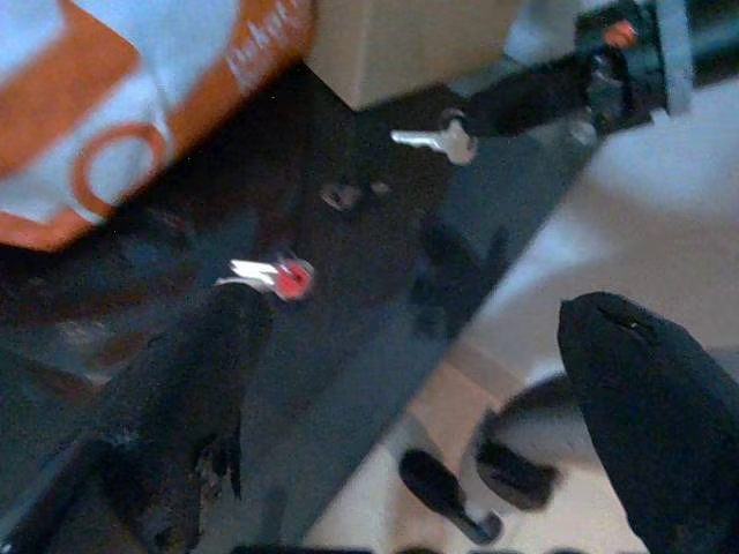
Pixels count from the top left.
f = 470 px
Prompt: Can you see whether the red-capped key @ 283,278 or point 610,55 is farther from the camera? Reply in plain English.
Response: Of the red-capped key @ 283,278 and point 610,55, the one with the larger depth is the red-capped key @ 283,278.

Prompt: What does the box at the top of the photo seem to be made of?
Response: It seems to be made of cardboard.

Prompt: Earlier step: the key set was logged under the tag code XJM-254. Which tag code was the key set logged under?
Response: It was logged under the tag code XJM-254.

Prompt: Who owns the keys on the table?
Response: The photo can't show that.

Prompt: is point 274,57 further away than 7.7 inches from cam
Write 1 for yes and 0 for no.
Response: 1

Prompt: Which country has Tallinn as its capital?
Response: Estonia

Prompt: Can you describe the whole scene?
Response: A dark, glossy tabletop holds some keys, with an orange and white bag and a cardboard box along the top of the view. Black robot or gripper parts reach in from the edges, and one of them is by a silver key. A pale floor can be seen past the edge of the table.

